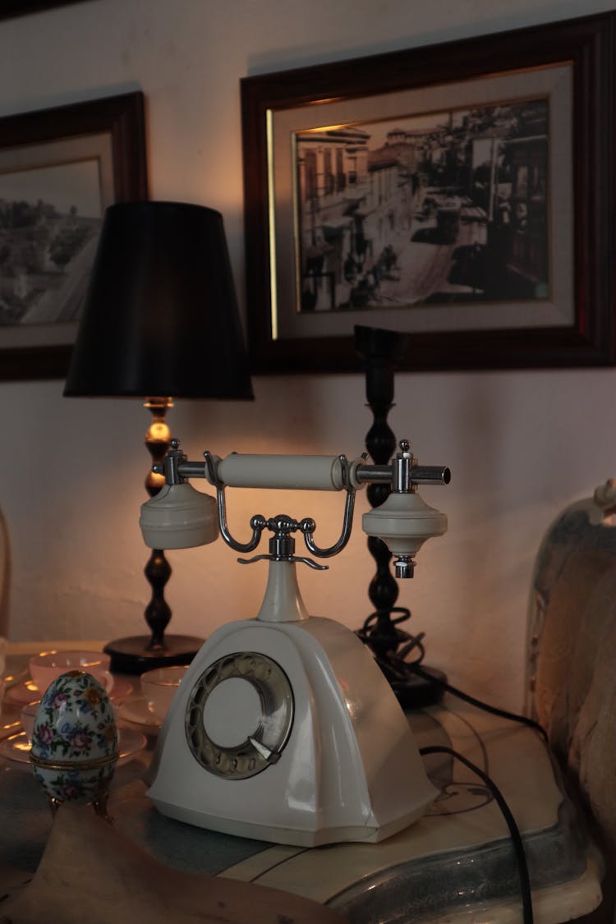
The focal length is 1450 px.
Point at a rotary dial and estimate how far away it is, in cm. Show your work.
Location: (239, 715)
Edge pixels: (221, 775), (258, 653)
Span in pixels = √((258 − 221)² + (775 − 653)²) = 127 px
Actual span ≈ 8.9 cm
Depth = focal length × actual span ÷ span in pixels = 1450 × 8.9 ÷ 127 = 101.6 cm
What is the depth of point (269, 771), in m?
0.996
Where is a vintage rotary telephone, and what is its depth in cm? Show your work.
Location: (289, 667)
Edge pixels: (289, 457), (289, 842)
Span in pixels = 842 − 457 = 385 px
Actual span ≈ 27.0 cm
Depth = focal length × actual span ÷ span in pixels = 1450 × 27.0 ÷ 385 = 101.7 cm
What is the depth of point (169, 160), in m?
1.615
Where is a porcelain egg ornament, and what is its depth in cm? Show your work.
Location: (75, 741)
Edge pixels: (73, 671), (76, 800)
Span in pixels = √((76 − 73)² + (800 − 671)²) = 129 px
Actual span ≈ 8.9 cm
Depth = focal length × actual span ÷ span in pixels = 1450 × 8.9 ÷ 129 = 100.0 cm
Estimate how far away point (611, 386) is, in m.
1.390
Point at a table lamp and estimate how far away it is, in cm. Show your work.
Location: (160, 356)
Edge pixels: (153, 667), (163, 205)
Span in pixels = √((163 − 153)² + (667 − 205)²) = 462 px
Actual span ≈ 43.9 cm
Depth = focal length × actual span ÷ span in pixels = 1450 × 43.9 ÷ 462 = 137.8 cm
